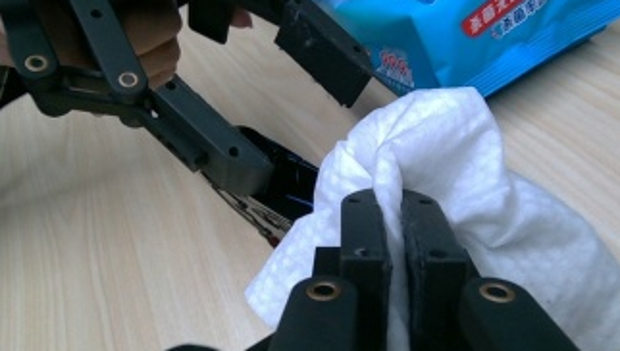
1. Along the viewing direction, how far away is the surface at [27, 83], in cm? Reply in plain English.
Around 12.2 centimeters.
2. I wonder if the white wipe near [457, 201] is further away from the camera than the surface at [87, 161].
no
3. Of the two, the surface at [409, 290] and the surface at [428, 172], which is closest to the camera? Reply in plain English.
Should be the surface at [409, 290].
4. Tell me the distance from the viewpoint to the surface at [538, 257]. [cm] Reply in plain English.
The depth is 9.9 centimeters.
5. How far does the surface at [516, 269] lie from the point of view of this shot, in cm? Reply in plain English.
The camera is 10.1 centimeters from the surface at [516, 269].
